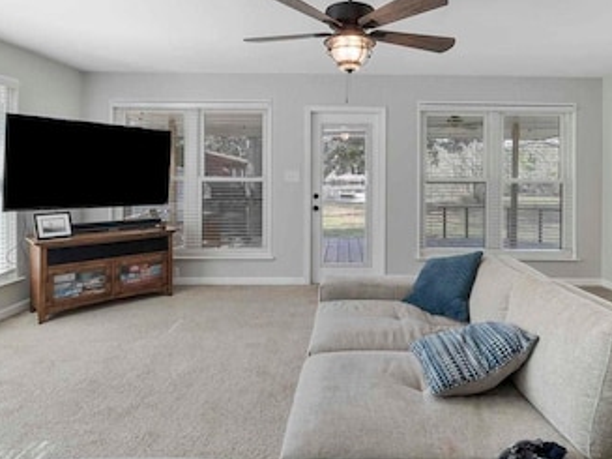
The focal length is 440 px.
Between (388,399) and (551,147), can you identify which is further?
(551,147)

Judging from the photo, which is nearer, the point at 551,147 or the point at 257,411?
the point at 257,411

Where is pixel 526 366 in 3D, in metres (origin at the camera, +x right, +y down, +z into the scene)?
(0.81, 0.48, 1.60)

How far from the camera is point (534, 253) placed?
4.70m

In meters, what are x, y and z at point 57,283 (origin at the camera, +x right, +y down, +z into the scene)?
(-2.06, 0.40, 4.02)

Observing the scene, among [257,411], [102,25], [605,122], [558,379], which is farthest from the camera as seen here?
[605,122]

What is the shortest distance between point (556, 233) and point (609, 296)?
2.66ft

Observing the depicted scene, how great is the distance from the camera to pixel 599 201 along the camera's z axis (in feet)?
14.9

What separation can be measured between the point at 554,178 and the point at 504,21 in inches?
97.3

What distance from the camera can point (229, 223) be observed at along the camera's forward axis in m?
5.00

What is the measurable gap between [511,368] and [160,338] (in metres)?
2.67

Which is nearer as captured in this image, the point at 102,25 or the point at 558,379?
the point at 558,379

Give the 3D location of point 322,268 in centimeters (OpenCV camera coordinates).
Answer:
(23, 39, 500)

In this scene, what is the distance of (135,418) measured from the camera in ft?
8.13

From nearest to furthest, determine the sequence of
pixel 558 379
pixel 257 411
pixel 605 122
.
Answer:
pixel 558 379, pixel 257 411, pixel 605 122

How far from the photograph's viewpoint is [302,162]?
4.77 m

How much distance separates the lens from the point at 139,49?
3849 mm

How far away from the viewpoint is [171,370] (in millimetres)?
3001

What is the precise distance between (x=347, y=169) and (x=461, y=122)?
4.54 feet

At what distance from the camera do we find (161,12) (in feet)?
9.57

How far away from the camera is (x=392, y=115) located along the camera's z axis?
4.58 meters

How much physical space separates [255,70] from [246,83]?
0.80 ft

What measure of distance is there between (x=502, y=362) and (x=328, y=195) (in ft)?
11.4
